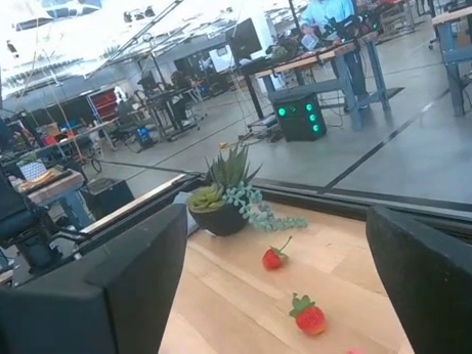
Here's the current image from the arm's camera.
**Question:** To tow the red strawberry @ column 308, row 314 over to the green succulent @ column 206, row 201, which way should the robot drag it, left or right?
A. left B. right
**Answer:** A.

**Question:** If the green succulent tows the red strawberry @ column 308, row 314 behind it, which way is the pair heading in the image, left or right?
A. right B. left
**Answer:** B.

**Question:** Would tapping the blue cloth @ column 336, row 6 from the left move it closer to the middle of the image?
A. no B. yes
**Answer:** A.

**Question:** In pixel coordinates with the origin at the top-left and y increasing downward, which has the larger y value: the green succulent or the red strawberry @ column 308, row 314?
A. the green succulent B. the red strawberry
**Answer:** B.

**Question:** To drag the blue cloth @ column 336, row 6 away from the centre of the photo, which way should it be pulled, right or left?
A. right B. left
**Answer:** A.

